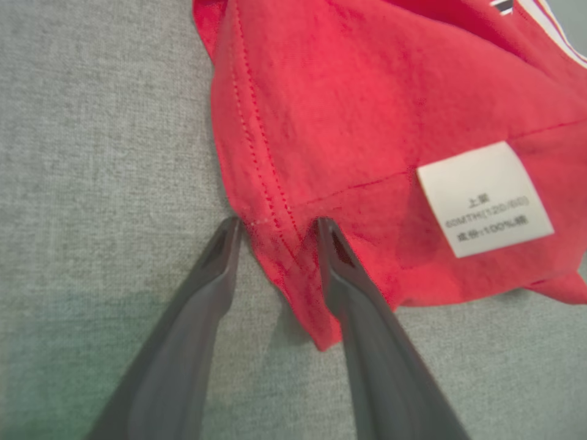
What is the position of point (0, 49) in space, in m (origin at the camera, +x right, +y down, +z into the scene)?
(-0.084, -0.049, 0.074)

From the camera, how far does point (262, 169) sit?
0.099 metres

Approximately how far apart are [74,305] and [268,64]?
0.311ft

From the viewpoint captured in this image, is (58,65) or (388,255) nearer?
(58,65)

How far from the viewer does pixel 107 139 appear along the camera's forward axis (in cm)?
8.3

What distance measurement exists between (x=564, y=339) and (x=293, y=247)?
0.180 meters

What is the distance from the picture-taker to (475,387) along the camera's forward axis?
0.449 feet

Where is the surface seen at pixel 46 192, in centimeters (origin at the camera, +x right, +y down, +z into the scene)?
(-6.7, -0.7, 7.4)

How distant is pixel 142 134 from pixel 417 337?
0.414 feet

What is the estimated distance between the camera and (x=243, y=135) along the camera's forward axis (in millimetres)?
97

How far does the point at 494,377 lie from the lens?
143 millimetres

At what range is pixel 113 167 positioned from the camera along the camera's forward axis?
0.271ft

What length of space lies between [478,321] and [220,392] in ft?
0.387

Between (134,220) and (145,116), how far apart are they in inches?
1.32

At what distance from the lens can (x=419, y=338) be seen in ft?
0.406

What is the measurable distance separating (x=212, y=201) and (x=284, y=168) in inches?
1.06

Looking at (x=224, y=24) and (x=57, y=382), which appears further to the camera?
(x=224, y=24)

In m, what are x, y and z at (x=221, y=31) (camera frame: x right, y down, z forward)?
(-0.025, -0.067, 0.101)

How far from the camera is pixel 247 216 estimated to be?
0.099 metres

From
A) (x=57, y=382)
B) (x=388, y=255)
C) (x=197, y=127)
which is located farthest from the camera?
(x=388, y=255)

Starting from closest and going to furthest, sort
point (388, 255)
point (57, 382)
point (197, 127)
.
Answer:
1. point (57, 382)
2. point (197, 127)
3. point (388, 255)

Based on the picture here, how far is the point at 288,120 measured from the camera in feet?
0.334

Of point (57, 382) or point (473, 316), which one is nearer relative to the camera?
point (57, 382)
